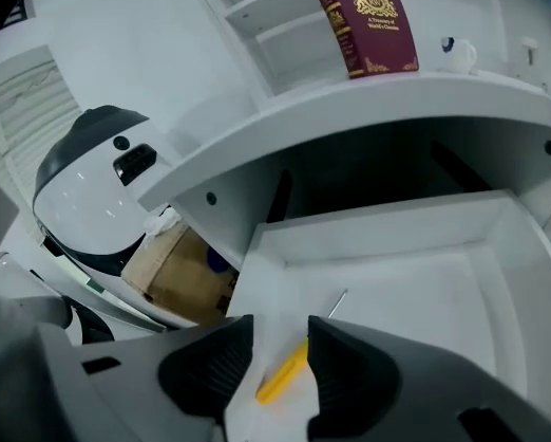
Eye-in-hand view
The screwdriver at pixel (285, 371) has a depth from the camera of 12.9 cm.
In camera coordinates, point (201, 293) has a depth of 25.1 cm.
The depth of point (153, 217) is 25.5 cm.
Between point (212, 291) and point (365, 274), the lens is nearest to point (365, 274).
